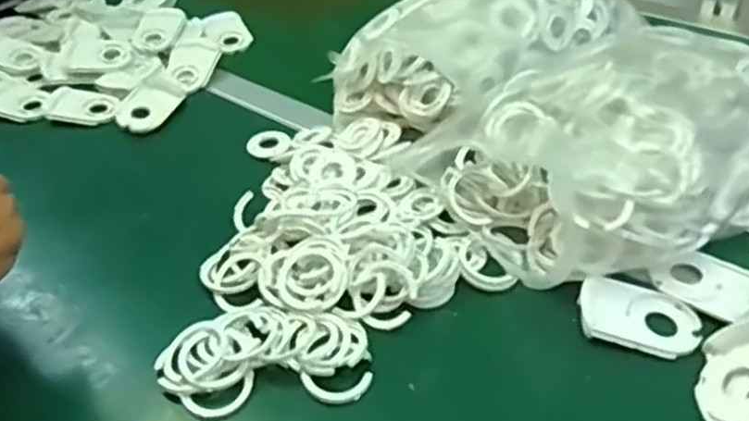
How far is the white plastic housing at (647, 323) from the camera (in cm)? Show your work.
Endpoints: (577, 301), (701, 336)
True size ≈ 9.5 cm
Size in the image = √((701 - 577)² + (336 - 301)²) = 129 px
Focal length ≈ 720 px
Depth = focal length · true size / size in the image = 720 · 9.5 / 129 = 53.0 cm
